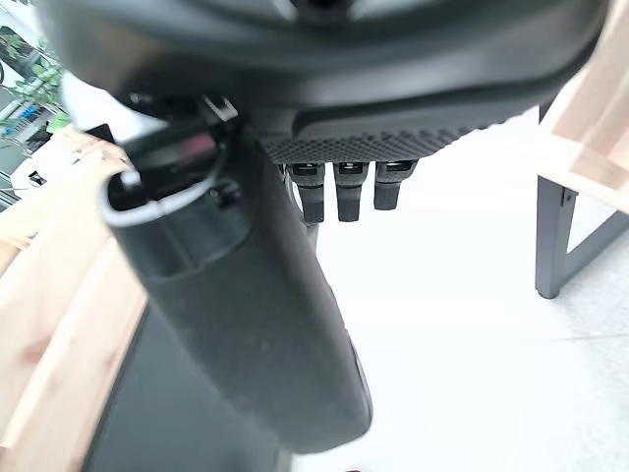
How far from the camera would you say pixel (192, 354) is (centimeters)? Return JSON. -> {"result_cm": 6.3}
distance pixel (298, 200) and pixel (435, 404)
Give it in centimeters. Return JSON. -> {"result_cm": 54.8}
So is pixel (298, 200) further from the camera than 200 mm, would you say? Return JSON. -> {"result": false}
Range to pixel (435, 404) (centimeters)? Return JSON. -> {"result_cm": 54.0}
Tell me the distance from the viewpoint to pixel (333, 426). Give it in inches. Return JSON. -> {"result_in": 3.1}
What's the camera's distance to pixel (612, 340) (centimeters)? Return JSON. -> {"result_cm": 46.0}
